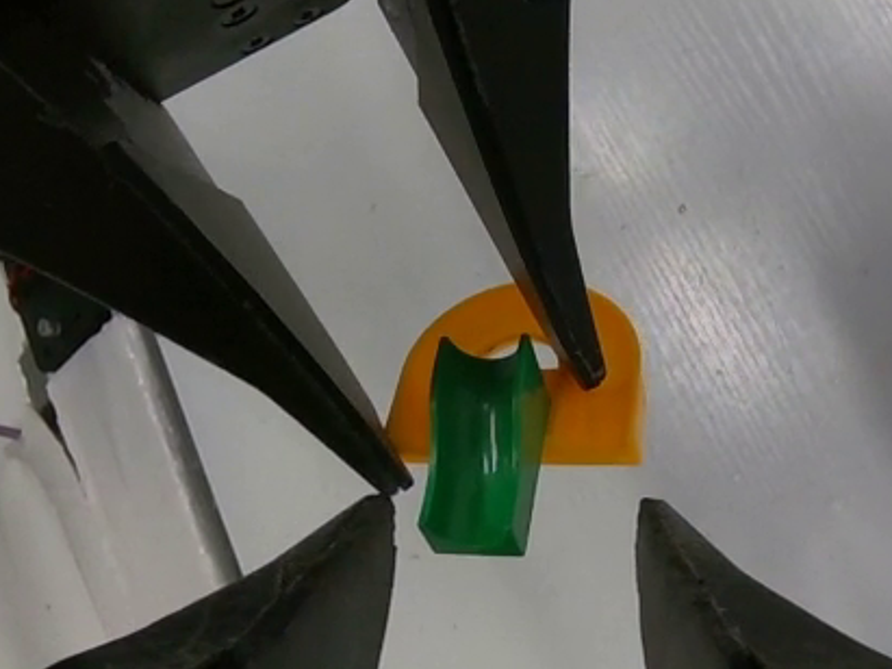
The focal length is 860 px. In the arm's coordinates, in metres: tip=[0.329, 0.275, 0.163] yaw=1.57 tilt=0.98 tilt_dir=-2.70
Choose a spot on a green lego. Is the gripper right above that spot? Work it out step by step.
Green lego: pixel (485, 455)
Spot straight below the gripper: (512, 516)
Gap right in the picture: about 0.003 m
Gap up in the picture: about 0.011 m
Picture right, in the arm's axes = (cos(yaw), sin(yaw)) = (cos(1.57), sin(1.57)) = (0.001, 1.000)
Picture up, in the arm's axes = (-sin(yaw), cos(yaw)) = (-1.000, 0.001)
Move = gap right * picture right + gap up * picture up = 0.003 * (0.001, 1.000) + 0.011 * (-1.000, 0.001) = (-0.011, 0.003) m
Target = tip + move = (0.329, 0.275) + (-0.011, 0.003) = (0.318, 0.278) m
Length of the move = sqrt((-0.011)^2 + 0.003^2) = 0.011 m
Lined up (within 0.02 m)? 0.011 < 0.02, so yes
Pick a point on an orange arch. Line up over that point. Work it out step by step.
Orange arch: pixel (602, 413)
Spot straight below the gripper: (512, 516)
Gap right in the picture: about 0.011 m
Gap up in the picture: about 0.017 m
Picture right, in the arm's axes = (cos(yaw), sin(yaw)) = (cos(1.57), sin(1.57)) = (0.001, 1.000)
Picture up, in the arm's axes = (-sin(yaw), cos(yaw)) = (-1.000, 0.001)
Move = gap right * picture right + gap up * picture up = 0.011 * (0.001, 1.000) + 0.017 * (-1.000, 0.001) = (-0.017, 0.011) m
Target = tip + move = (0.329, 0.275) + (-0.017, 0.011) = (0.312, 0.286) m
Length of the move = sqrt((-0.017)^2 + 0.011^2) = 0.02025 m
Already lined up (within 0.02 m)? 0.02025 >= 0.02, so no
